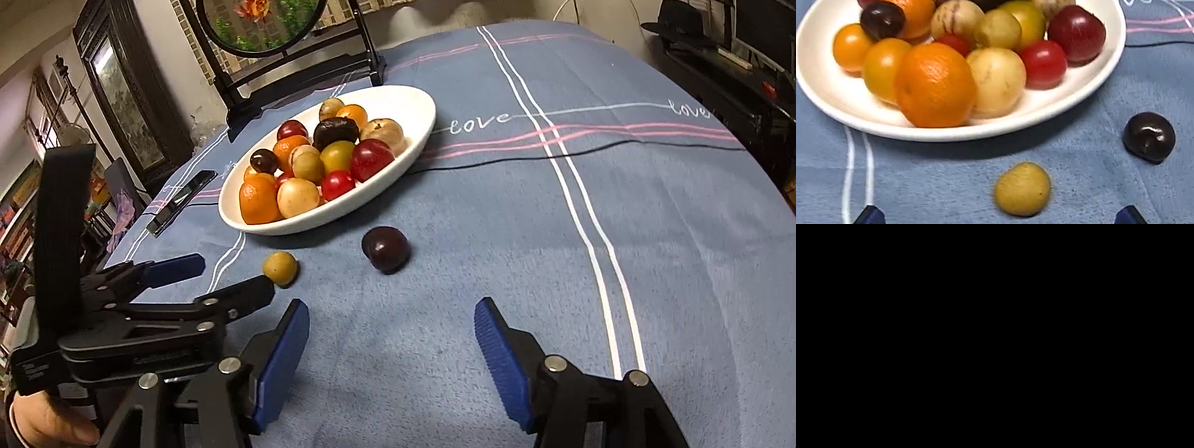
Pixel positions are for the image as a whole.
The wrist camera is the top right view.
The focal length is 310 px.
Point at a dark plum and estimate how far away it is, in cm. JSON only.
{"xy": [1149, 137], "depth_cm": 16.2}
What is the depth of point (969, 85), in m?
0.15
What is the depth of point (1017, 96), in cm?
17.1
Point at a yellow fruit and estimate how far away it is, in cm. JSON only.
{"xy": [1023, 190], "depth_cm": 14.0}
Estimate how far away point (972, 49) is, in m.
0.19
